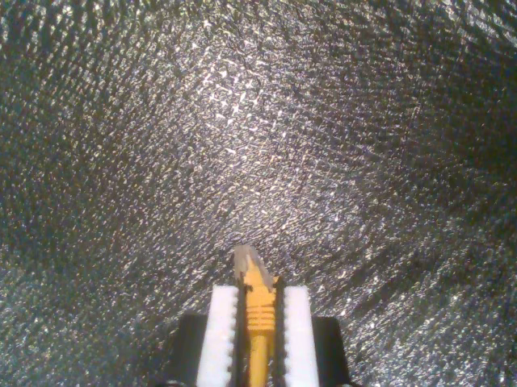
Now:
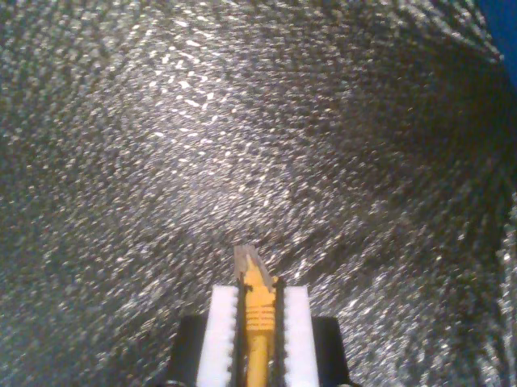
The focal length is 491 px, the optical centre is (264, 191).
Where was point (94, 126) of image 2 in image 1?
[168, 144]
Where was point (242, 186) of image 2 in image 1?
[313, 202]
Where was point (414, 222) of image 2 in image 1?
[490, 240]
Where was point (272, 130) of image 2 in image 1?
[341, 146]
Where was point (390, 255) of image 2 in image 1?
[467, 273]
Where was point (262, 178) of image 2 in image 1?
[332, 194]
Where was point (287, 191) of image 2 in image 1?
[357, 207]
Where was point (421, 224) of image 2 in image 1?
[498, 242]
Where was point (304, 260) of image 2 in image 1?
[377, 276]
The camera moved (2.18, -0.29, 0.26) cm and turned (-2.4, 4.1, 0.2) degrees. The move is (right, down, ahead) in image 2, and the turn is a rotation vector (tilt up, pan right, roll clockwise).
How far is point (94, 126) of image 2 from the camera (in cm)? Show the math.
Same point in image 1: (168, 144)
Lens distortion: small
With the camera's turn undone = (168, 144) rotated by (2.4, -4.1, -0.2) degrees = (130, 123)
Disparity in x = 130 - 94 = 36 px
Pixels from centre = 130 - 264 = -134 px
Depth = (focal length * move right - pixels from centre * move ahead) / disparity = (491 * 2.18 - (-134) * 0.26) / 36 = (1070.38 - (-34.84)) / 36 = 1105.22 / 36 = 30.7 cm
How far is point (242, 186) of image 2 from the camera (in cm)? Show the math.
Same point in image 1: (313, 202)
Lens distortion: small
With the camera's turn undone = (313, 202) rotated by (2.4, -4.1, -0.2) degrees = (278, 181)
Disparity in x = 278 - 242 = 36 px
Pixels from centre = 278 - 264 = 14 px
Depth = (focal length * move right - pixels from centre * move ahead) / disparity = (491 * 2.18 - 14 * 0.26) / 36 = (1070.38 - 3.64) / 36 = 1066.74 / 36 = 29.6 cm
